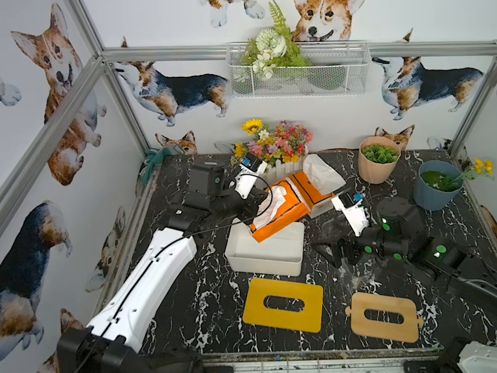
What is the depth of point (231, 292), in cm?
89.7
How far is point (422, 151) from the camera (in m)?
1.262
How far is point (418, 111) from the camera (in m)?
1.145
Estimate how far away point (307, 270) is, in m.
0.938
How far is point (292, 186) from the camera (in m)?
0.792
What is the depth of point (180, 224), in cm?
55.4
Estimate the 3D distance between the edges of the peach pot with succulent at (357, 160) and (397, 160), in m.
0.129
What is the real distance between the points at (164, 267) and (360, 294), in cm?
58.7
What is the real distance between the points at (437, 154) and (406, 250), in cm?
80.9
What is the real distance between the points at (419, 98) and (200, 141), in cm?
81.5
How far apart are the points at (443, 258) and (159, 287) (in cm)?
45.8
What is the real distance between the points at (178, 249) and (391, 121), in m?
0.923
